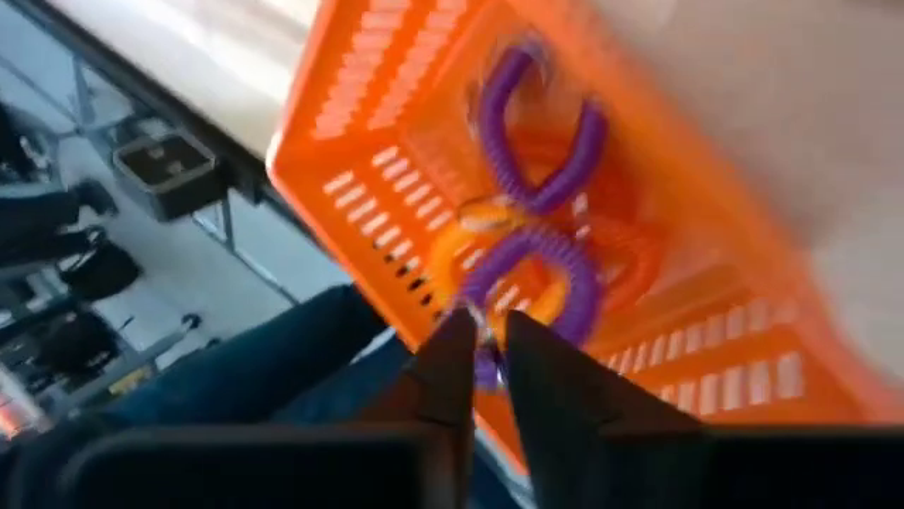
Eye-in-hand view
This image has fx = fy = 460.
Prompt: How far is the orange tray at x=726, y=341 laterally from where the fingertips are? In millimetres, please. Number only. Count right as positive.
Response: 74

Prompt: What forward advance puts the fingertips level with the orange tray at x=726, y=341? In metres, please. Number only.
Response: 0.025

